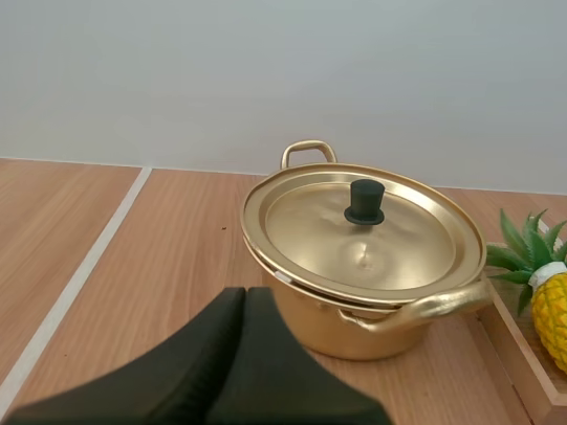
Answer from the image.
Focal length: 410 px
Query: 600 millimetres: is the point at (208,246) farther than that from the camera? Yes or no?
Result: no
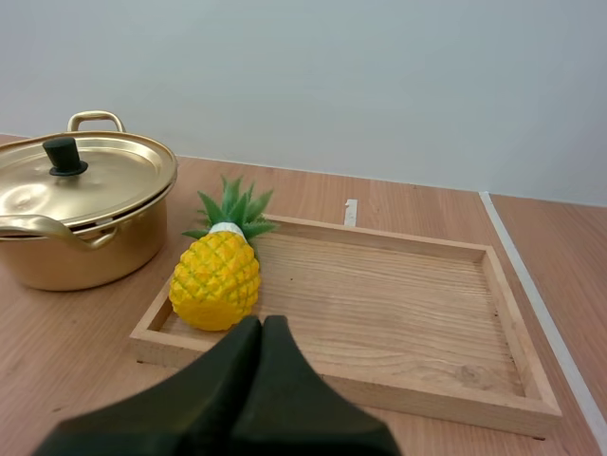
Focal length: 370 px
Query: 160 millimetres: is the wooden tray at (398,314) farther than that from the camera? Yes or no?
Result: yes
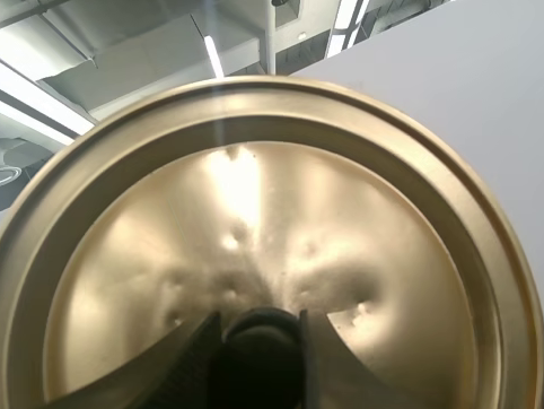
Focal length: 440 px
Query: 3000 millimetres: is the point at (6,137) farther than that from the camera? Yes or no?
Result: no
